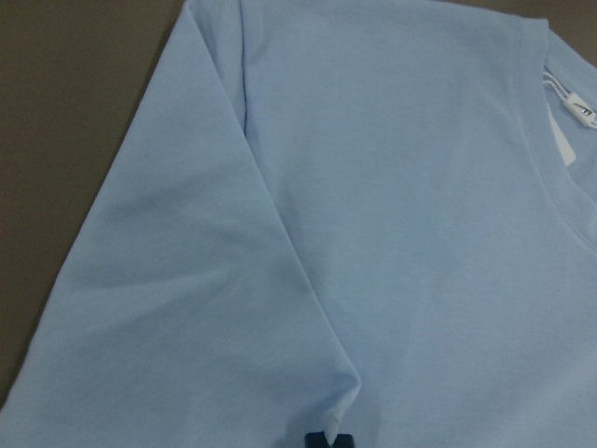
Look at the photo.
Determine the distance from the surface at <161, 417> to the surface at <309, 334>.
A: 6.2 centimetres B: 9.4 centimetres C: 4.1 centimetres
A
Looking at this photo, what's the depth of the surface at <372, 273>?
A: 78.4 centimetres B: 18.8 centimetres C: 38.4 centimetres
B
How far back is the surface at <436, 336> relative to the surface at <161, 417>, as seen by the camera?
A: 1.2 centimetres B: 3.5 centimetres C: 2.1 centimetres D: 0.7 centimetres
B
